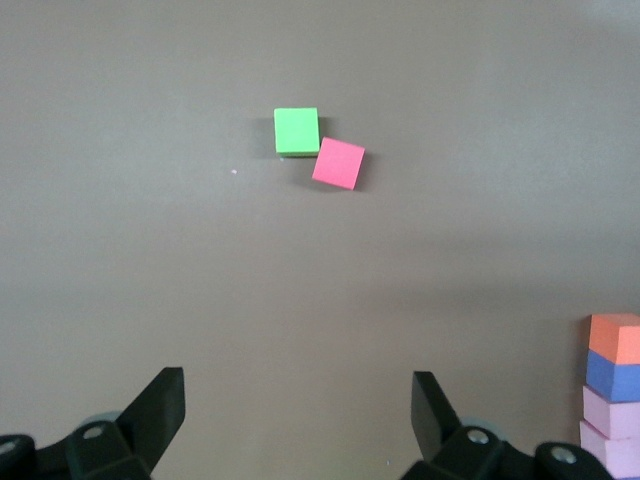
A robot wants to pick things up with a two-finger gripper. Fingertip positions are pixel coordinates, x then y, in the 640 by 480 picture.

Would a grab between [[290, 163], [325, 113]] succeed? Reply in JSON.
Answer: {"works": true}

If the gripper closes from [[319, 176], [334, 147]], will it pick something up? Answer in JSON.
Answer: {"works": false, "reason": "too_narrow"}

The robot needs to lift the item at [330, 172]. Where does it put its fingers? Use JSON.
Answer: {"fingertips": [[302, 172], [336, 129]]}

